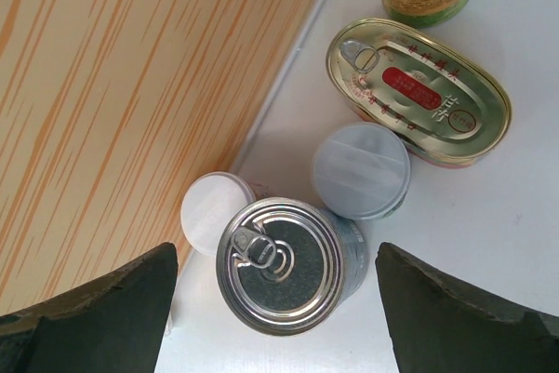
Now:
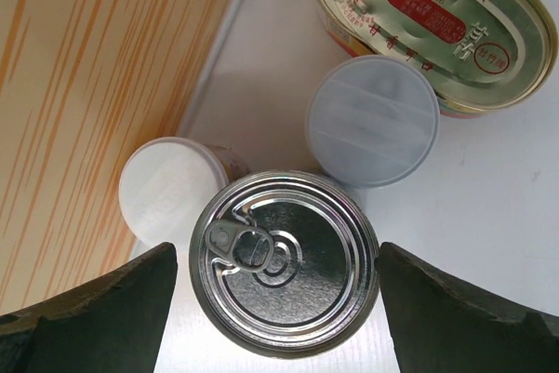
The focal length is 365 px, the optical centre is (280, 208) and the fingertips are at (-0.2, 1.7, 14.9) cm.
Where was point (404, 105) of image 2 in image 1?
[383, 157]
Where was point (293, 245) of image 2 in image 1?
[289, 252]
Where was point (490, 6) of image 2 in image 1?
[460, 84]
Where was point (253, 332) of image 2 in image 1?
[252, 313]
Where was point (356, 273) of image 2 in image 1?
[330, 279]
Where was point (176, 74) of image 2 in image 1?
[229, 131]
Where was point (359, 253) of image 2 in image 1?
[333, 264]
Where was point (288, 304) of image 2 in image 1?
[279, 296]
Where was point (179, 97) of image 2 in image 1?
[231, 147]
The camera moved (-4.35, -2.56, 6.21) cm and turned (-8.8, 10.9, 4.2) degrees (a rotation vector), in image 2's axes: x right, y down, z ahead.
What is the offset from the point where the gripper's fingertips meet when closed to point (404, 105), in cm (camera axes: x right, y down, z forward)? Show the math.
Match in image 1: (383, 157)
Lens distortion: small
Corrected for the turn = (383, 157) rotated by (8.8, -10.9, -4.2) degrees = (307, 96)
Disparity in x = 307 − 404 = -97 px
Pixels from centre = 307 − 280 = 27 px
Depth = (focal length × move right − pixels from centre × move ahead) ÷ disparity = (365 × (-4.35) − 27 × 6.21) ÷ (-97) = (-1587.75 − 167.67) ÷ (-97) = -1755.42 ÷ (-97) = 18.1 cm
Right of the camera = (x − centre x) × depth ÷ focal length = (404 − 280) × 18.1 ÷ 365 = 6.1 cm
Down from the camera = (y − centre y) × depth ÷ focal length = (105 − 208) × 18.1 ÷ 365 = -5.1 cm
From the fingertips = (right, down, depth) − fingertips = (6.1, -5.1, 18.1) − (-0.2, 1.7, 14.9) = (6.3, -6.8, 3.2) cm
Between the fingers? no
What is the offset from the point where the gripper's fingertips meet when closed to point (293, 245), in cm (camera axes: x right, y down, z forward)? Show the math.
Match in image 1: (289, 252)
Lens distortion: small
Corrected for the turn = (289, 252) rotated by (8.8, -10.9, -4.2) degrees = (220, 198)
Disparity in x = 220 − 293 = -73 px
Pixels from centre = 220 − 280 = -60 px
Depth = (focal length × move right − pixels from centre × move ahead) ÷ disparity = (365 × (-4.35) − (-60) × 6.21) ÷ (-73) = (-1587.75 − (-372.6)) ÷ (-73) = -1215.15 ÷ (-73) = 16.6 cm
Right of the camera = (x − centre x) × depth ÷ focal length = (293 − 280) × 16.6 ÷ 365 = 0.6 cm
Down from the camera = (y − centre y) × depth ÷ focal length = (245 − 208) × 16.6 ÷ 365 = 1.7 cm
From the fingertips = (right, down, depth) − fingertips = (0.6, 1.7, 16.6) − (-0.2, 1.7, 14.9) = (0.8, 0.0, 1.7) cm
Between the fingers? maybe
